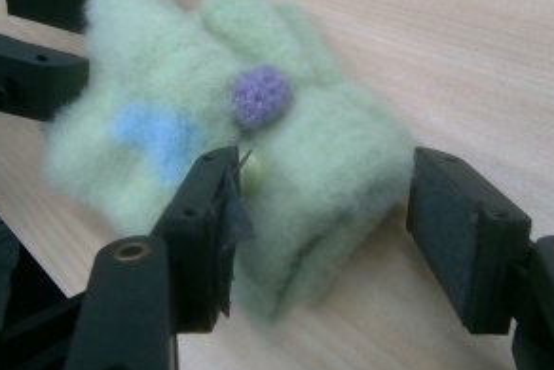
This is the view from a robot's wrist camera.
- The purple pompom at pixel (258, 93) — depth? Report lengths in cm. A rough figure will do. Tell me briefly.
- The camera is 9 cm from the purple pompom at pixel (258, 93).
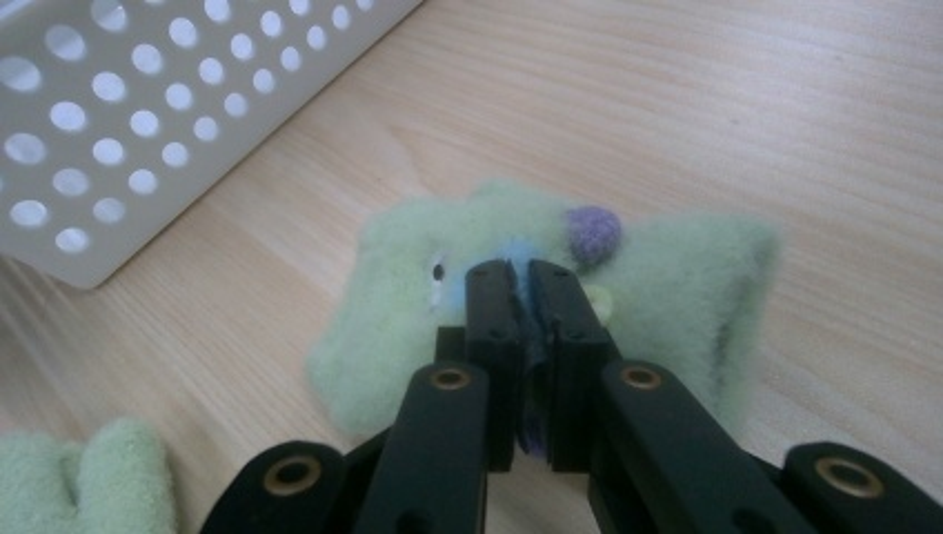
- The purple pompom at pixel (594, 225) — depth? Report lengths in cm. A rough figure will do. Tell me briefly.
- The camera is 13 cm from the purple pompom at pixel (594, 225).
